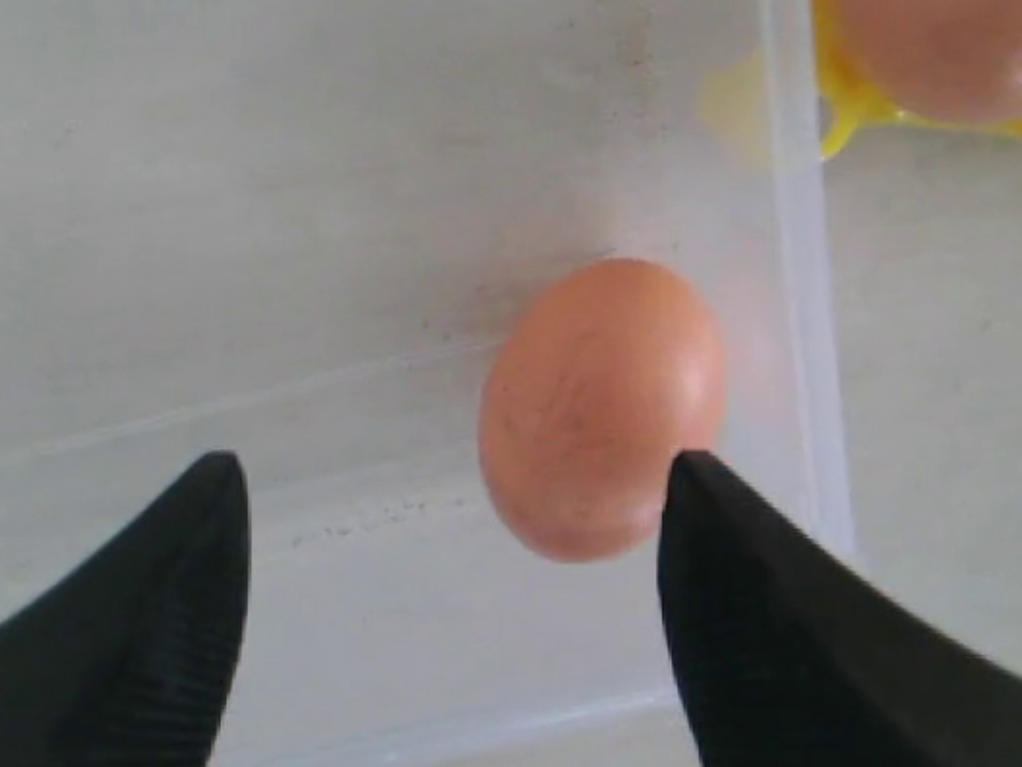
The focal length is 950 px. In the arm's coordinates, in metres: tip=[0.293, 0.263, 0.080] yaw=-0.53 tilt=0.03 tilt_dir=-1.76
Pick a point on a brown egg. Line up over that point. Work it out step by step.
Brown egg: at (608, 378)
Going straight down, the gripper lands at: (455, 275)
Offset right in the image ≈ 0.024 m
Offset up in the image ≈ -0.002 m
Image right, in the arm's axes = (cos(yaw), sin(yaw)) = (cos(-0.53), sin(-0.53)) = (0.863, -0.506)
Image up, in the arm's axes = (-sin(yaw), cos(yaw)) = (0.506, 0.863)
Move = offset right × image right + offset up × image up = 0.024 × (0.863, -0.506) + (-0.002) × (0.506, 0.863) = (0.020, -0.014) m
Goal = tip + move = (0.293, 0.263) + (0.020, -0.014) = (0.313, 0.249) m
Length of the move = √(0.020² + (-0.014)²) = 0.024 m
Lined up already (within 0.02 m)? 0.024 ≥ 0.02, so no
